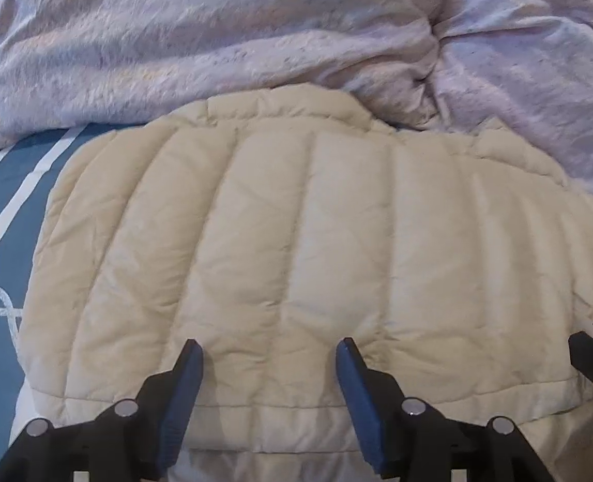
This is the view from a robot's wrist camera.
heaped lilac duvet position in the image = (221, 25)
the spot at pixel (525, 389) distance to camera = 4.3 in
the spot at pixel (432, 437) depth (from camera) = 2.5 in
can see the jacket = yes
